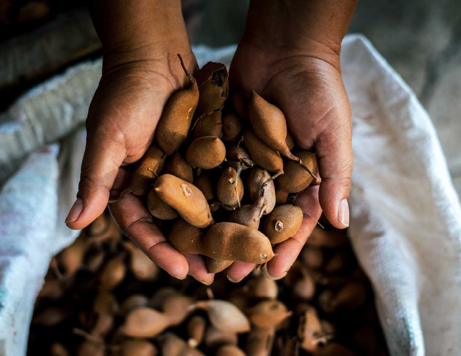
Prompt: Find the depth of the brown pod shell located at [223, 243].
(A) 17.0 centimetres (B) 26.8 centimetres (C) 10.8 centimetres (D) 42.2 centimetres
Response: D

Prompt: How far is the spot at [99, 110] from me, looking through this camera?
(A) 123.1 centimetres (B) 205.0 centimetres (C) 73.9 centimetres (D) 44.4 centimetres
Response: D

Prompt: Going by depth from the camera, is the spot at [285, 156] the nearer one relative to the spot at [349, 249]?
(A) Yes (B) No
Response: A

Prompt: Tell me the distance from the camera to the spot at [244, 235].
(A) 24.5 centimetres (B) 42.2 centimetres
Response: B

Prompt: Say how far the brown pod shell located at [223, 243] is from the spot at [244, 235].
Response: 1.5 centimetres

